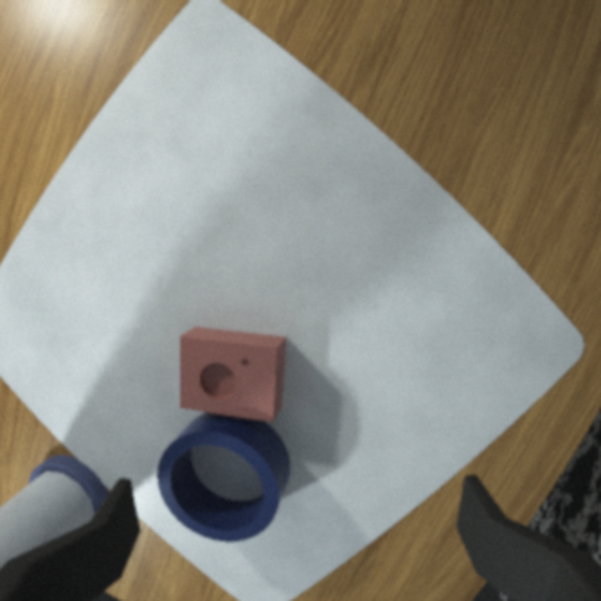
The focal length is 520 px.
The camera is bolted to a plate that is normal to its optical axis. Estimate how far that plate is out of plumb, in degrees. 77°.
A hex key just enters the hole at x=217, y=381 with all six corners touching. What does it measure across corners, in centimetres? 2.9 cm.
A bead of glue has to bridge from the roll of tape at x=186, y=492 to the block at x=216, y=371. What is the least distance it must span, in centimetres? 0.7 cm.
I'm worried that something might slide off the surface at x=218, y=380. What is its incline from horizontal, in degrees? 1°.
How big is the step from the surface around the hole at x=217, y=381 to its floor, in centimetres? 0.9 cm.
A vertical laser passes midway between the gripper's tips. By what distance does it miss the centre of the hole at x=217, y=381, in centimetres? 10.0 cm.
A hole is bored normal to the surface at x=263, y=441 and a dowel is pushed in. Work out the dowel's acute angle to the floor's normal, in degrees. 90°.
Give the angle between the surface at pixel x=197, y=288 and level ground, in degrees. 0°.
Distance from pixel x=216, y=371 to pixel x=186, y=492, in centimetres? 11.0 cm.
